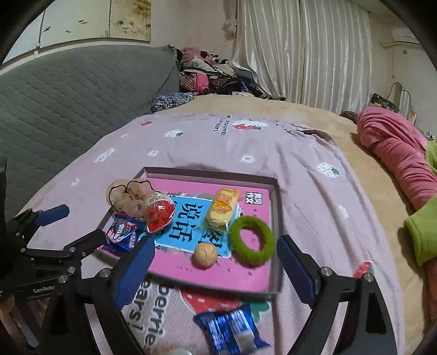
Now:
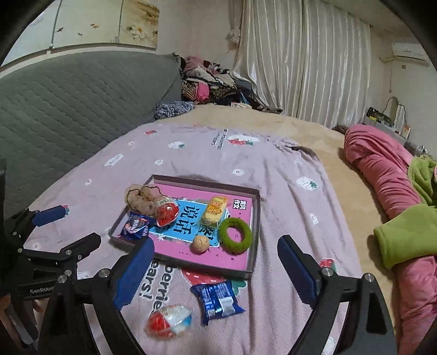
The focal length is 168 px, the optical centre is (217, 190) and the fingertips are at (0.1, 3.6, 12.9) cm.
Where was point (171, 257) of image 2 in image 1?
[166, 275]
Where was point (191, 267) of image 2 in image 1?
[193, 288]
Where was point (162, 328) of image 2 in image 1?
out of view
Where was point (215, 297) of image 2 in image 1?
[228, 332]
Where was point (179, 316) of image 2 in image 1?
out of view
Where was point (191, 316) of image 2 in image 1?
out of view
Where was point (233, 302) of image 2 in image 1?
[253, 337]
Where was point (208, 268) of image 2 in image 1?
[217, 289]
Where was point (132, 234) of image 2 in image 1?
[115, 244]
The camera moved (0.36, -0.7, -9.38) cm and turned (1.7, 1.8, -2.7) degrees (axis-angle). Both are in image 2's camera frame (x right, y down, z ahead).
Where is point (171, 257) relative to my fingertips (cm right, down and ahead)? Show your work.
Same point in image 1: (166, 275)
Lens distortion: too large to triangulate
Depth by eye: about 27.5 cm
Right of the camera: about -8.1 cm
Down from the camera: about 11.9 cm
Offset = (right, down, depth) - fingertips = (-8.1, 11.9, 27.5) - (0.1, 3.6, 12.9) = (-8.2, 8.3, 14.6) cm
Is that point where the fingertips would close? no
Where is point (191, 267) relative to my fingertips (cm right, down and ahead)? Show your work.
Same point in image 1: (193, 288)
Lens distortion: too large to triangulate
Depth by eye: about 28.2 cm
Right of the camera: about -4.7 cm
Down from the camera: about 14.0 cm
Offset = (right, down, depth) - fingertips = (-4.7, 14.0, 28.2) - (0.1, 3.6, 12.9) = (-4.8, 10.4, 15.3) cm
Is that point where the fingertips would close? no
